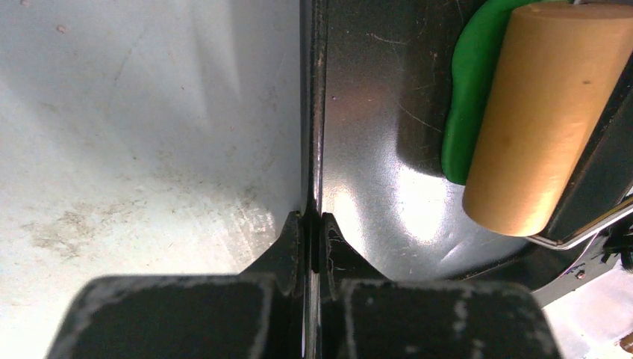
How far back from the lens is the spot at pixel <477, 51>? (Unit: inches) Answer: 5.3 inches.
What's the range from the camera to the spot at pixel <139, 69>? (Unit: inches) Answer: 3.8 inches.
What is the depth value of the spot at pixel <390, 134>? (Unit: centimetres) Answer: 14.8 centimetres.
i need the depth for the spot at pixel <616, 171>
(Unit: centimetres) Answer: 23.0 centimetres.
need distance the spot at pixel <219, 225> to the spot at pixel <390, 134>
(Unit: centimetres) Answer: 8.7 centimetres.
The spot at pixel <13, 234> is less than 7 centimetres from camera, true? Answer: No.
